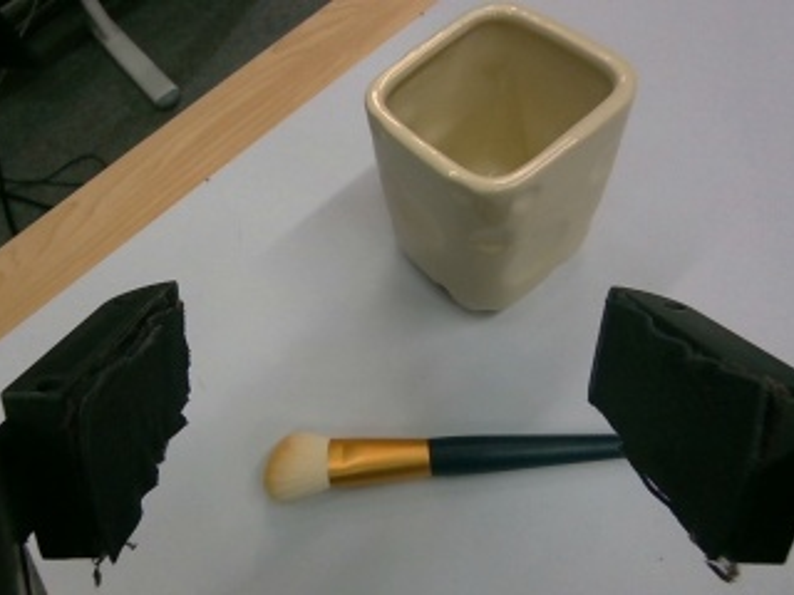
> Would the cream square cup located at 499,107 have to shift right in the image to move horizontally toward the gold ferrule located at 370,462? Format: JSON
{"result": "no"}
> In a left-right flipped copy of this picture, which side would the gold ferrule located at 370,462 be on relative to the cream square cup located at 499,107, left or right? Format: JSON
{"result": "right"}
